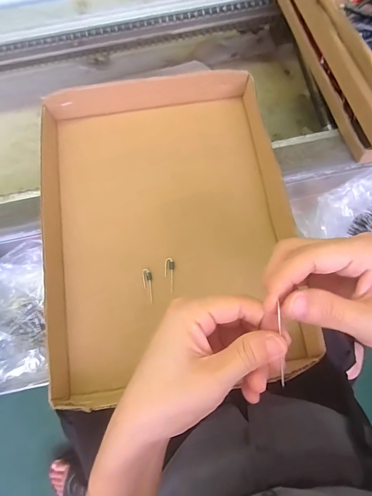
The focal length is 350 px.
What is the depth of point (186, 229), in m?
0.336
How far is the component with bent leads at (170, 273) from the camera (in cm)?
35.0
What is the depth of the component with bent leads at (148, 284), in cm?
34.7
